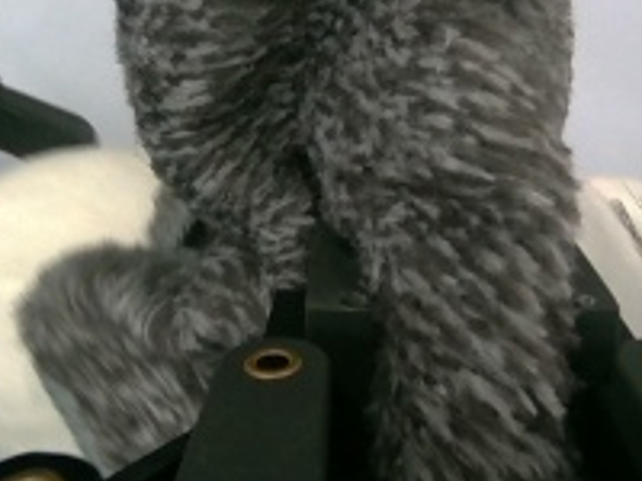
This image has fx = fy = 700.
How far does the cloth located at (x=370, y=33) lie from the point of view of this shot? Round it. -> 8cm.
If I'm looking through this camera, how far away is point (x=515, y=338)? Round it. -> 7cm.
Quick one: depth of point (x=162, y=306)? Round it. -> 12cm.
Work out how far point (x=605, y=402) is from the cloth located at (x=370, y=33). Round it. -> 5cm.
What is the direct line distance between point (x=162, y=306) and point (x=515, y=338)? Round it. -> 7cm.
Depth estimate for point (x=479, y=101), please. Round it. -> 8cm.
